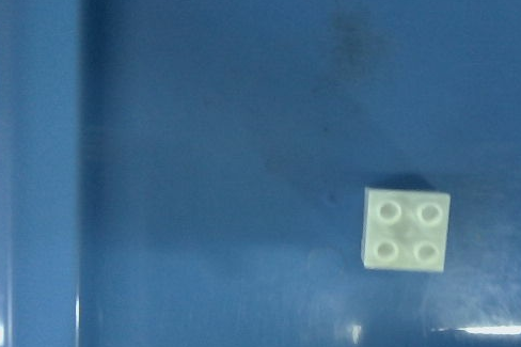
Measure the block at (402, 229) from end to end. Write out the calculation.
Actual span ≈ 3.6 cm
Endpoints: (363, 228), (446, 232)
Apparent span = √((446 − 363)² + (232 − 228)²) = 83 px
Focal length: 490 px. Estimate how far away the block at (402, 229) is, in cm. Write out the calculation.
Distance = focal length × actual span / apparent span = 490 × 3.6 / 83 = 21.3 cm
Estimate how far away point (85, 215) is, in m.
0.220
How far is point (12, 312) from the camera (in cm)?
22.0
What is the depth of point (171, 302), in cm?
23.1
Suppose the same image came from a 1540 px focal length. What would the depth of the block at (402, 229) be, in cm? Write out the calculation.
Distance = focal length × actual span / apparent span = 1540 × 3.6 / 83 = 66.8 cm
